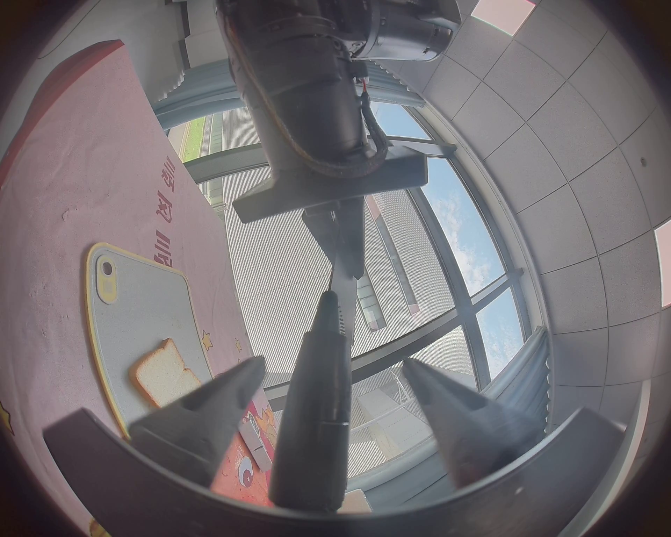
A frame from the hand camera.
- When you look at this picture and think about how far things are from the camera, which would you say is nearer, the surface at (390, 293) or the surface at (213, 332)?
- the surface at (213, 332)
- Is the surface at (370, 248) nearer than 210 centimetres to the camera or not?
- yes
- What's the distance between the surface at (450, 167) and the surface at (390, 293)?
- about 157 centimetres
